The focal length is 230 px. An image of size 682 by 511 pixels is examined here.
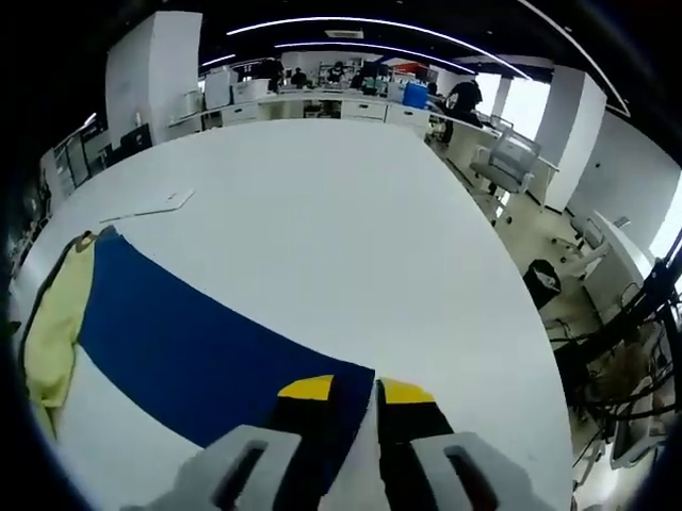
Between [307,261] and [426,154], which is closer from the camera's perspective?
[307,261]

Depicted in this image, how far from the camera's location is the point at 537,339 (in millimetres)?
157

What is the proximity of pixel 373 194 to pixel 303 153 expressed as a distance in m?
0.200

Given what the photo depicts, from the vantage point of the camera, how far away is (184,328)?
5.37 inches

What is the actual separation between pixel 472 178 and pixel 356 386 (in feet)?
8.707

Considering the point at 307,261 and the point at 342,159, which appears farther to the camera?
the point at 342,159

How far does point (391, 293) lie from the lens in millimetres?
181

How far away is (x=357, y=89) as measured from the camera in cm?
390.6

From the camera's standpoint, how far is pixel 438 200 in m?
0.299

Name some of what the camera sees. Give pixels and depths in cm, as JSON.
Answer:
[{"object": "blue template", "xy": [203, 346], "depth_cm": 13.0}]

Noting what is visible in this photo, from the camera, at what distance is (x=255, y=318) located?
0.504 ft

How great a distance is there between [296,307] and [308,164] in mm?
280

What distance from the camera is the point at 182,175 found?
1.070 ft

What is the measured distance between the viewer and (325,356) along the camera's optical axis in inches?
5.44

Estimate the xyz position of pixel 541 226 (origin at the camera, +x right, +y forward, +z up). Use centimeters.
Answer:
(228.0, 197.4, 57.8)

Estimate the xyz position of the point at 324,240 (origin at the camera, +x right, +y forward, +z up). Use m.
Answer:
(-0.028, 0.217, 0.033)

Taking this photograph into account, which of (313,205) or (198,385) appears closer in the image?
(198,385)

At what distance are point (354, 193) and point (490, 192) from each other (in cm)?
204.9
